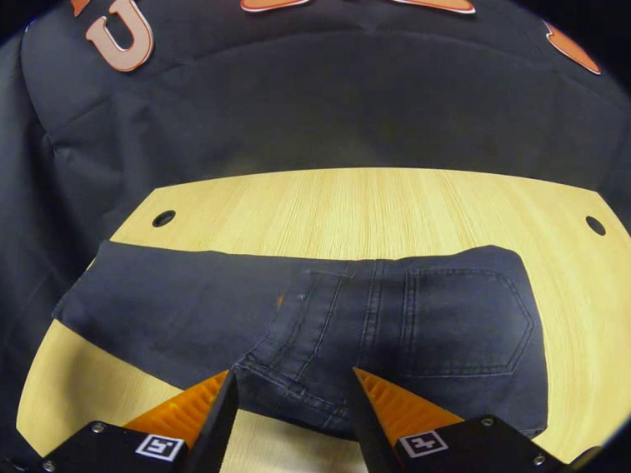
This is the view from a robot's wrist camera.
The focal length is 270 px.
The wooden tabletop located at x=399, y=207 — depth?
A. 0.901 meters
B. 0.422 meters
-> B.
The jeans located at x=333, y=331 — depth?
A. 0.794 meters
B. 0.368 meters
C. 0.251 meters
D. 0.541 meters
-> C.
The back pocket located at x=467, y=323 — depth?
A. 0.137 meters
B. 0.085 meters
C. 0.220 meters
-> C.
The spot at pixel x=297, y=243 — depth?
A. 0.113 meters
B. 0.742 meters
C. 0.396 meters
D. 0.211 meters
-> C.
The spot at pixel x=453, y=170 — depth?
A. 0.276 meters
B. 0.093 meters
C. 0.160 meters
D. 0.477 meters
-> D.
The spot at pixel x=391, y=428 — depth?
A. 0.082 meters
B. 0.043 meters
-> A.
